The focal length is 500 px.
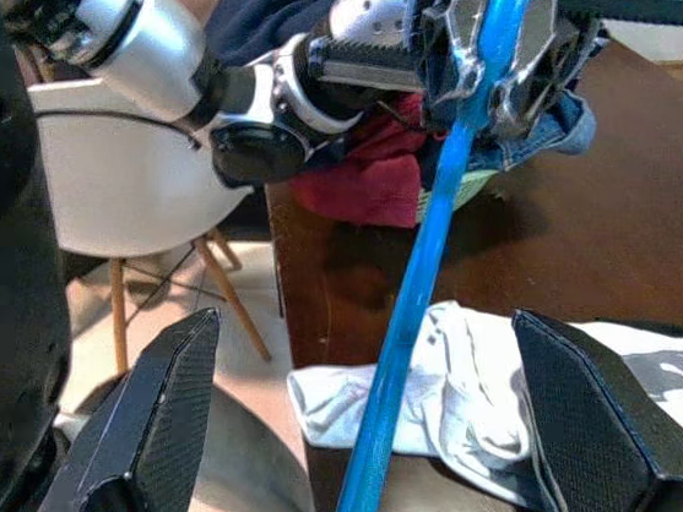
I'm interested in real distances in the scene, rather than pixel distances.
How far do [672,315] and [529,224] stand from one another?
0.146 m

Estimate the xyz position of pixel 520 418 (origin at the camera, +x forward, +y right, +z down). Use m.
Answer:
(0.303, 0.108, 0.098)

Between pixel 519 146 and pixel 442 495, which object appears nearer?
pixel 442 495

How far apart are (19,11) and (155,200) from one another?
0.606 meters

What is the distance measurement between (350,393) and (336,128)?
0.181 meters

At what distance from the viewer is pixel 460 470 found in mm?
298

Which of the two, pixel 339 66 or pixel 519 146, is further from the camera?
pixel 519 146

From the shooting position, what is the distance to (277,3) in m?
0.366

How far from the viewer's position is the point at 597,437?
0.256 feet

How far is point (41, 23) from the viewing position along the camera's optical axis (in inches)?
9.34

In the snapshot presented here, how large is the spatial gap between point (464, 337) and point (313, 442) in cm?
13.3

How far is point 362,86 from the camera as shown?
0.311 meters

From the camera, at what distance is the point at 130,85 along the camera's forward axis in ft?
0.942

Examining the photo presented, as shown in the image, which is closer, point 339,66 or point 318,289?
point 339,66

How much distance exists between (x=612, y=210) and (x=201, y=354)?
0.534 metres

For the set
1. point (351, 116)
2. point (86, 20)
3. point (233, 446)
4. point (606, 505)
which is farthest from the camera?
point (233, 446)

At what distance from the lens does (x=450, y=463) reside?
299 millimetres

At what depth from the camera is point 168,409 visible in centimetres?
7.6

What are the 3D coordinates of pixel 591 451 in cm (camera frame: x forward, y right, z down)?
(7.9, 3.9, 3.1)

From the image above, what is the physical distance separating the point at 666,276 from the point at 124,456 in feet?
1.645

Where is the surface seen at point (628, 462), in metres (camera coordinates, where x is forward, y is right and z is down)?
(0.071, 0.040, 0.029)

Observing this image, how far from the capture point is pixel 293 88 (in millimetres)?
316

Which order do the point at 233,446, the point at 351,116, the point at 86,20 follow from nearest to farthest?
the point at 86,20
the point at 351,116
the point at 233,446
